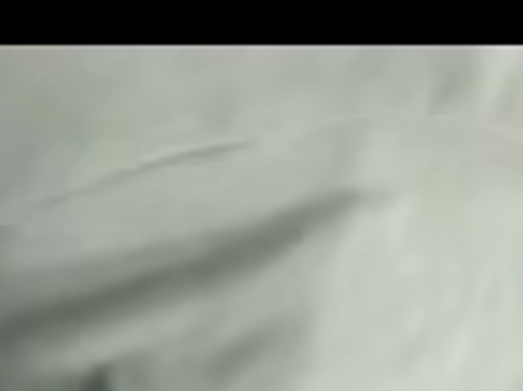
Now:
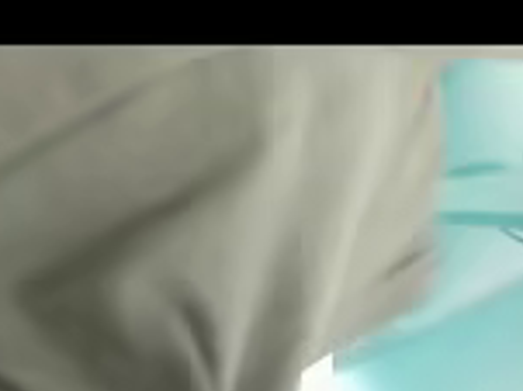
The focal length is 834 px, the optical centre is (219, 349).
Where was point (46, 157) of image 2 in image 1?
[255, 262]
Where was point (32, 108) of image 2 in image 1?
[258, 207]
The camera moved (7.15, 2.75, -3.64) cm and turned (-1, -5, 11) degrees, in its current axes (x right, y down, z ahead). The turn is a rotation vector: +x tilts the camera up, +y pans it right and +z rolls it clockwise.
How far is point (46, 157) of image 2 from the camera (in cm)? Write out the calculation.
Same point in image 1: (255, 262)
Lens distortion: small
With the camera's turn undone = (255, 262) rotated by (1, 5, -11) degrees = (309, 234)
Shift in x = 309 - 46 = 263 px
Pixels from centre = 309 - 219 = 90 px
Depth = (focal length · move right - pixels from centre · move ahead) / shift = (834 · 7.15 - 90 · (-3.64)) / 263 = (5963.1 - (-327.6)) / 263 = 6290.7 / 263 = 23.9 cm
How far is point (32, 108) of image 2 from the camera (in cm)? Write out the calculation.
Same point in image 1: (258, 207)
Lens distortion: small
With the camera's turn undone = (258, 207) rotated by (1, 5, -11) degrees = (302, 179)
Shift in x = 302 - 32 = 270 px
Pixels from centre = 302 - 219 = 83 px
Depth = (focal length · move right - pixels from centre · move ahead) / shift = (834 · 7.15 - 83 · (-3.64)) / 270 = (5963.1 - (-302.12)) / 270 = 6265.22 / 270 = 23.2 cm
